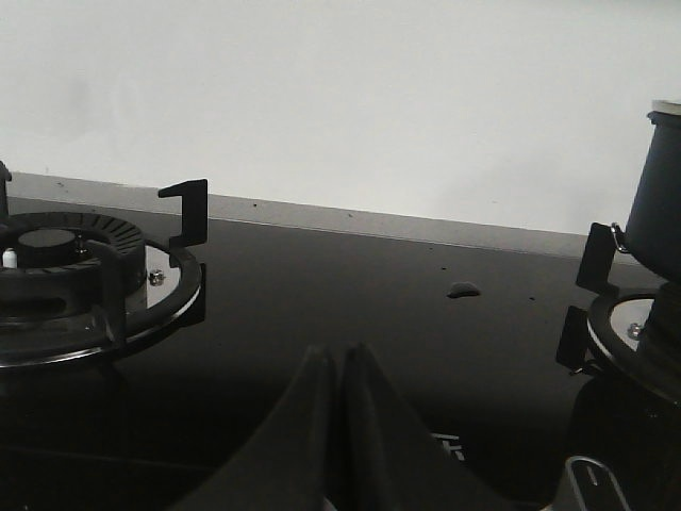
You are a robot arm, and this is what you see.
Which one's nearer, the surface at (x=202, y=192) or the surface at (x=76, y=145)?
the surface at (x=202, y=192)
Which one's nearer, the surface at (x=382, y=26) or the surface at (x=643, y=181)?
the surface at (x=643, y=181)
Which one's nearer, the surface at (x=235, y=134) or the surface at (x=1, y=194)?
the surface at (x=1, y=194)
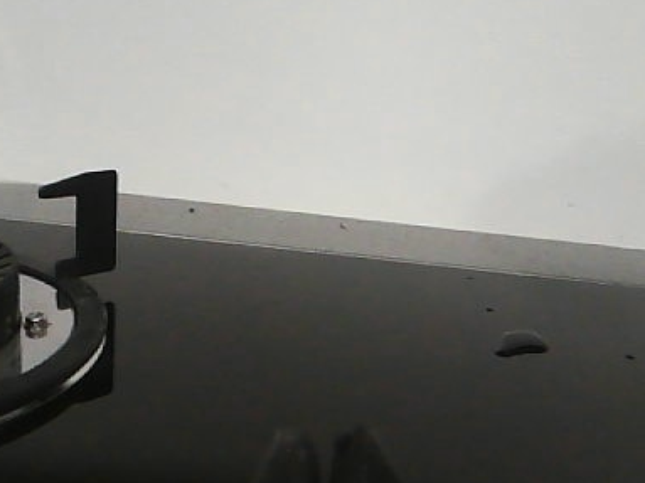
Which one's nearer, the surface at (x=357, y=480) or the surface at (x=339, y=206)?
the surface at (x=357, y=480)
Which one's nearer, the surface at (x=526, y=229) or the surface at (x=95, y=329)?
the surface at (x=95, y=329)
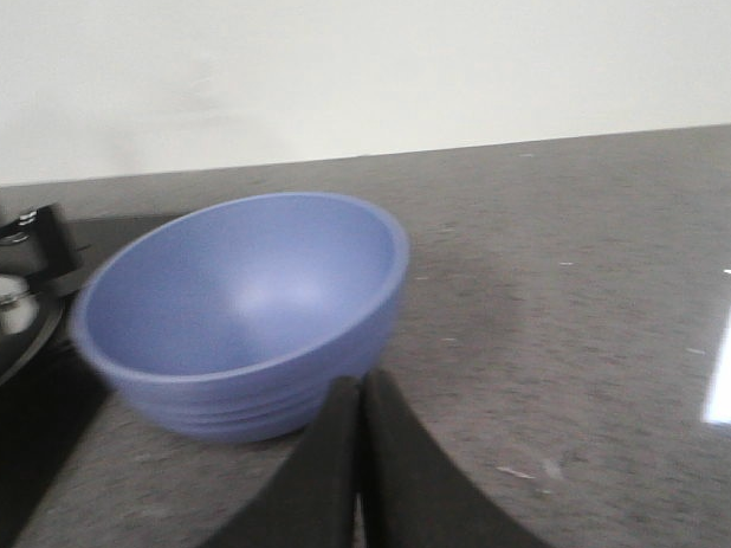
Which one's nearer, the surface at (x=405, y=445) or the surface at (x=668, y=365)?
the surface at (x=405, y=445)
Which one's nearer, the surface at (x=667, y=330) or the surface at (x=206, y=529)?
the surface at (x=206, y=529)
